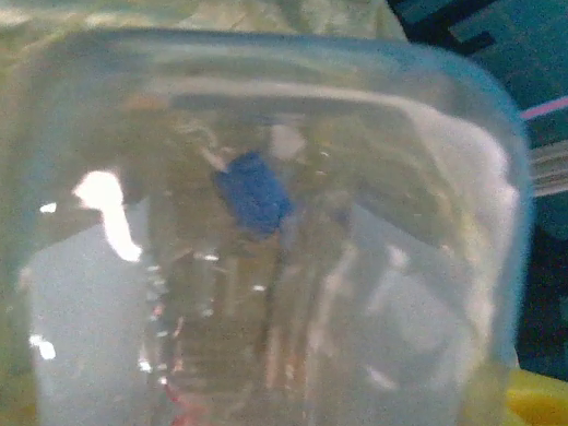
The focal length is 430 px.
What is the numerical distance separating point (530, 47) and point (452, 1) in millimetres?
80

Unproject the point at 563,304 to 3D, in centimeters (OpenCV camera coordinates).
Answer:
(26.8, 8.8, 42.2)

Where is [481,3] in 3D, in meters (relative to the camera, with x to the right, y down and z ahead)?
(0.143, -0.152, 0.314)

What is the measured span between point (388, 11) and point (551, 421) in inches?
4.39

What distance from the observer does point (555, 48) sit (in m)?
0.342

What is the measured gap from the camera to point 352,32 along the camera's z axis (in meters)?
0.124

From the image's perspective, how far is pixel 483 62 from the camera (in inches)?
14.36

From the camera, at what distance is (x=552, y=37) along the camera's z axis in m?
0.333

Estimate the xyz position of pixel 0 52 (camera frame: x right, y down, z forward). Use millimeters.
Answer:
(-52, -29, 75)

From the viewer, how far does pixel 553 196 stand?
0.461 m

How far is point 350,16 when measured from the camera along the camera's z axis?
0.122 meters

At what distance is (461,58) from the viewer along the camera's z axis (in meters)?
0.364

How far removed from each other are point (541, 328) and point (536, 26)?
27.9 centimetres

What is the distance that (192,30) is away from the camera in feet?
0.316

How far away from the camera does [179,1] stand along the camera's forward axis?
9.1 centimetres

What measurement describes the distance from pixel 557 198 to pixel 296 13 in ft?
1.467

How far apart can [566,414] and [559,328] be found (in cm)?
41.9
